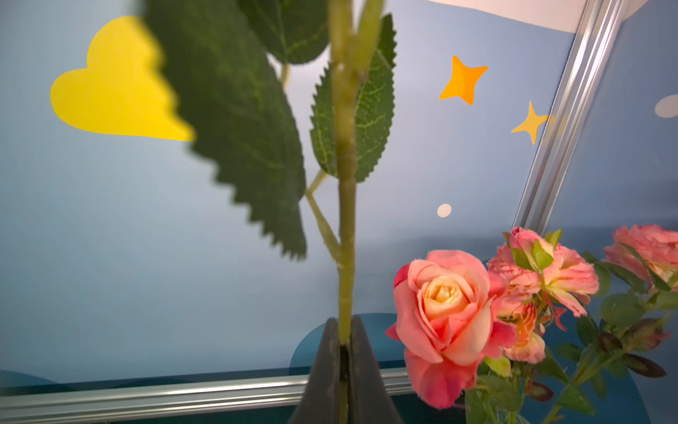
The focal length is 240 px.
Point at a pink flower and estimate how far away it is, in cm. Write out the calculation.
Pixel: (446, 292)
Endpoints: (405, 362), (487, 272)
Apparent size = sqrt((487 - 405)**2 + (362 - 272)**2) = 122 px
Physical size ~ 8.1 cm
Depth = focal length * physical size / apparent size = 240 * 8.1 / 122 = 15.9 cm
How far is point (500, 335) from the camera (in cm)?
15.8
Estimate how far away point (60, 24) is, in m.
0.271
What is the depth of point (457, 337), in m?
0.152
